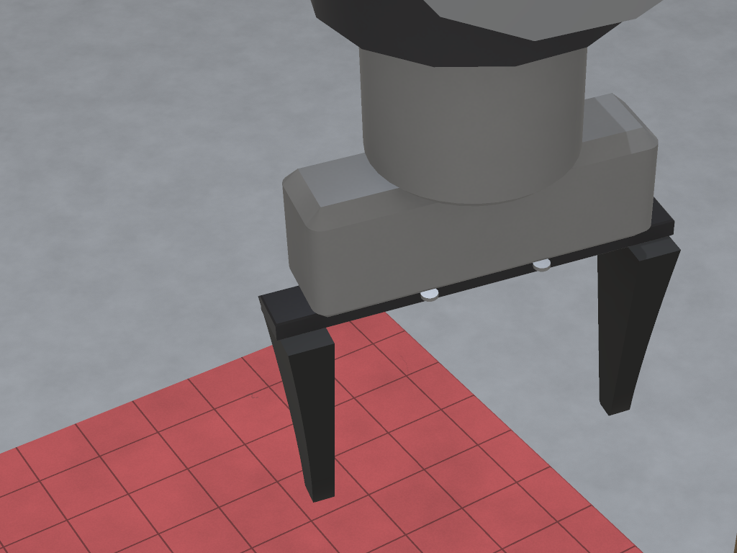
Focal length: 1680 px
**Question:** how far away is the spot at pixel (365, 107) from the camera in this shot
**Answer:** ~43.4 cm

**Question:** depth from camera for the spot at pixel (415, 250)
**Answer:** ~44.8 cm

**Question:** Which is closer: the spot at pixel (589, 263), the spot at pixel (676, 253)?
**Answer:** The spot at pixel (676, 253)

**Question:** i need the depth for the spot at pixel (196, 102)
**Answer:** ~257.2 cm

